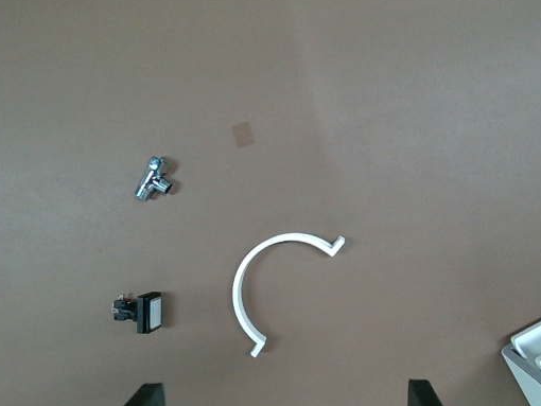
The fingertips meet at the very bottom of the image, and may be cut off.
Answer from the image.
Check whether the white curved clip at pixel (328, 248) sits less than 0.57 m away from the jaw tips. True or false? true
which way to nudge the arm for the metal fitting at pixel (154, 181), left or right The metal fitting at pixel (154, 181)? left.
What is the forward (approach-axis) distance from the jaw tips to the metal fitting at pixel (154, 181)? 0.380 m in the pointing direction.
